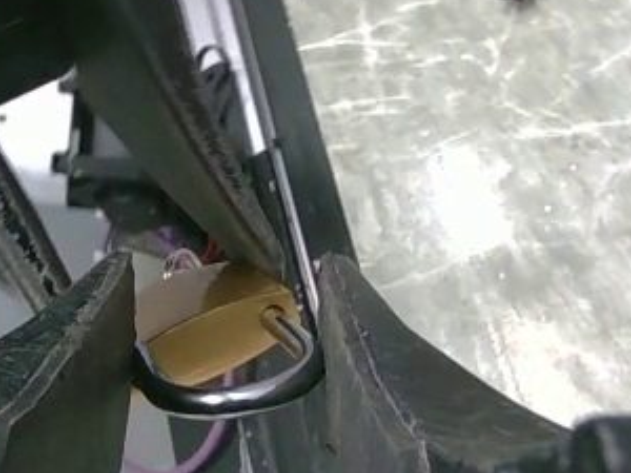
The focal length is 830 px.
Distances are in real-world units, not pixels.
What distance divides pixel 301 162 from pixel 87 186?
0.164 meters

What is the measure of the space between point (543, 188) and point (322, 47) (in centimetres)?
19.0

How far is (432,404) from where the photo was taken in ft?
0.273

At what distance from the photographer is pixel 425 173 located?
50.7 cm

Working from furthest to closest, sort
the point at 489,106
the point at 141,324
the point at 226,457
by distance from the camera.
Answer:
the point at 226,457
the point at 489,106
the point at 141,324

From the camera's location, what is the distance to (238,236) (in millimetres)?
173

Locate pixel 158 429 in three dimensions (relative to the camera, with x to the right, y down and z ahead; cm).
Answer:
(-10.6, 12.9, 56.2)

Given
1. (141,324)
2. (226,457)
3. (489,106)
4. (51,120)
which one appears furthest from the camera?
(226,457)

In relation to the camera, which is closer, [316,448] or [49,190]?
[49,190]

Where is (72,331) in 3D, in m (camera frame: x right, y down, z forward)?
(-0.030, 0.012, 0.103)

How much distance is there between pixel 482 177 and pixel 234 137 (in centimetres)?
18.9

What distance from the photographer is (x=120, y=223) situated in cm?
50.5

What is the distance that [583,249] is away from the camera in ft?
1.474

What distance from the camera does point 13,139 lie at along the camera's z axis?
0.432 m

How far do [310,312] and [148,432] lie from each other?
0.144 meters

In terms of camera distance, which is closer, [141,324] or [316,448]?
[141,324]

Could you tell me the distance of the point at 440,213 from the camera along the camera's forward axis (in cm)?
49.6

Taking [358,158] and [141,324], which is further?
[358,158]

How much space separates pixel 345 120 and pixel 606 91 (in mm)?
164

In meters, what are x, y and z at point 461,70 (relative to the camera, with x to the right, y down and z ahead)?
(0.089, -0.103, 0.509)

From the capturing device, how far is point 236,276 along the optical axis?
0.170m

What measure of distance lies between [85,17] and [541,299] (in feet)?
1.110

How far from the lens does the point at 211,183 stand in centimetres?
16.8
